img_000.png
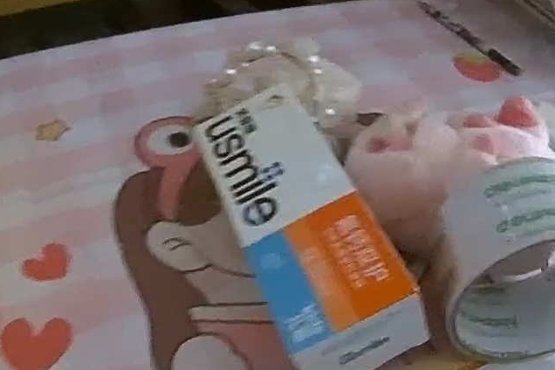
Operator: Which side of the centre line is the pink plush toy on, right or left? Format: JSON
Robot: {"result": "right"}
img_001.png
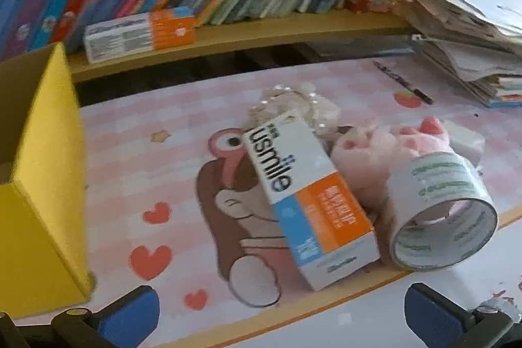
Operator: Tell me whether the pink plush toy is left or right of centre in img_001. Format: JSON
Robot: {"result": "right"}
